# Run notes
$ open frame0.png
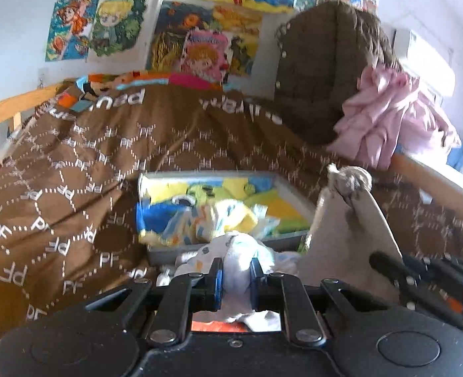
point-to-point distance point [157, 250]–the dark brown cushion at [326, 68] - 85.8 cm
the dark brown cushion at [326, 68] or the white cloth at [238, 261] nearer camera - The white cloth
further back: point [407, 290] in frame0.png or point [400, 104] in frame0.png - Point [400, 104] in frame0.png
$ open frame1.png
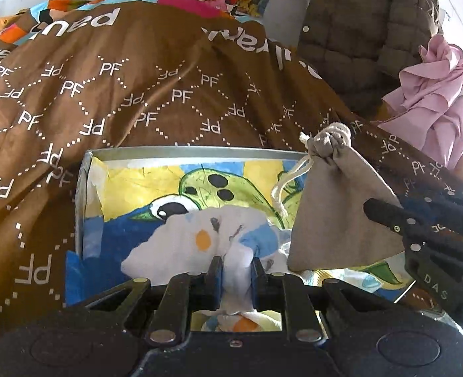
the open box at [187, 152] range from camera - 29.0 cm
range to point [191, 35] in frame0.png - 101.7 cm
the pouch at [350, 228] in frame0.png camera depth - 22.0 cm
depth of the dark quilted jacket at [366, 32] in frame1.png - 52.6 cm
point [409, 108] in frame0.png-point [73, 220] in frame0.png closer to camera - Point [73, 220] in frame0.png
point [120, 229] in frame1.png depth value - 20.6 cm
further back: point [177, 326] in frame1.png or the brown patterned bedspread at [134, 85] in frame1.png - The brown patterned bedspread at [134, 85] in frame1.png
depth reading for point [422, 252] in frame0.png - 35.9 cm
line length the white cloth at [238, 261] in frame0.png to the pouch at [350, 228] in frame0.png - 14.7 cm
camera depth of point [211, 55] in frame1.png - 41.2 cm
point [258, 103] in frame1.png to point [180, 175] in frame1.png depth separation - 12.1 cm
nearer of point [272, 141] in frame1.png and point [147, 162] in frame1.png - Point [147, 162] in frame1.png
